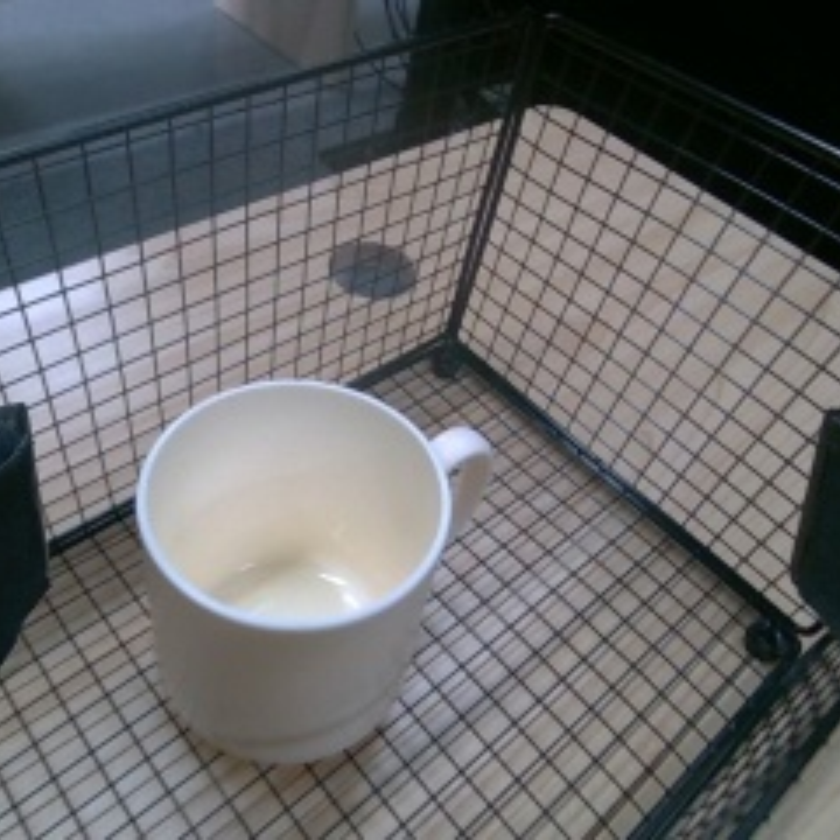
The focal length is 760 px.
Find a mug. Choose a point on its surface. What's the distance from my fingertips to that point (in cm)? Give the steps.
Where the fingertips would meet: pixel (407, 434), depth ≈ 11.2 cm
Mug: pixel (306, 505), depth ≈ 27.1 cm
Ahead = object depth - fingertip depth = 27.1 - 11.2 = 15.9 cm
Right of the fingertips ≈ -2.2 cm
Down from the fingertips ≈ 2.8 cm
Total distance = √(ahead² + right² + down²) = √(15.9² + (-2.2)² + 2.8²) = 16.3 cm
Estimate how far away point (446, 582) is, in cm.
29.9
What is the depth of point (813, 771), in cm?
26.6
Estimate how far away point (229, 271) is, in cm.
41.8
